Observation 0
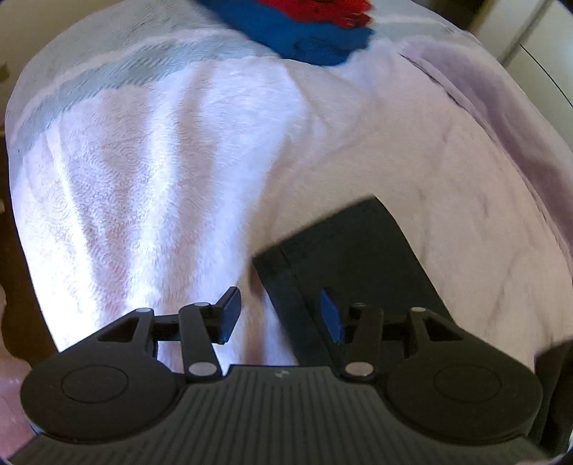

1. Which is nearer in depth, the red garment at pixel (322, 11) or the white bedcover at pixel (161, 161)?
The white bedcover.
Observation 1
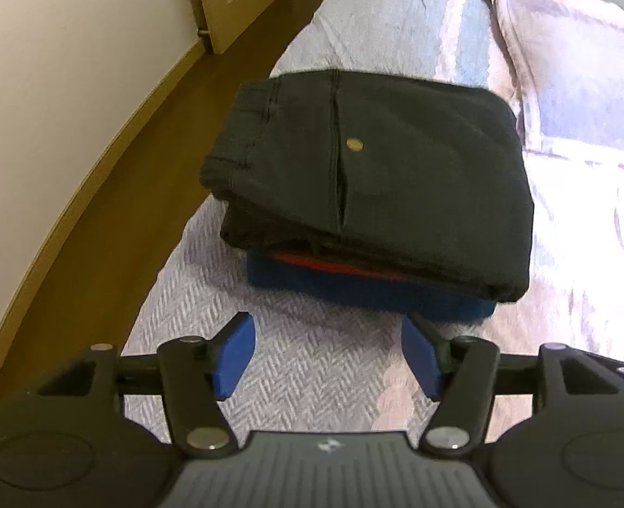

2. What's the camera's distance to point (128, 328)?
105.1 cm.
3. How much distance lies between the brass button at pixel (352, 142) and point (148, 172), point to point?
114.7 cm.
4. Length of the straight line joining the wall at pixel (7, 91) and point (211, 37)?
93.6 cm.
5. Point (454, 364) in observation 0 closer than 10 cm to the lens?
Yes.
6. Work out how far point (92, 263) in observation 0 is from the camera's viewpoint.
16.6 cm.
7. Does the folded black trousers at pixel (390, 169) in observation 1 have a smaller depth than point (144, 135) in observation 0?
No.
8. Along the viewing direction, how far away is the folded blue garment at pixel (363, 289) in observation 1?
42.8 cm.
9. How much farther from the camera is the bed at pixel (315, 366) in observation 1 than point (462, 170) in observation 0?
10.3 cm.
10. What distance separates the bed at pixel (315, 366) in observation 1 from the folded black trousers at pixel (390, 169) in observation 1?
20.5 cm.
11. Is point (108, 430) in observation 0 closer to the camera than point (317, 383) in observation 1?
Yes.
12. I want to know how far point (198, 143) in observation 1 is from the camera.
134.8 cm.
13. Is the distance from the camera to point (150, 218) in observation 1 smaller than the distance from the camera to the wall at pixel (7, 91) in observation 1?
No.
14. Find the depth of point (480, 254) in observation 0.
24.6 cm.
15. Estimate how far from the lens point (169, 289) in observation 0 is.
17.4 cm.
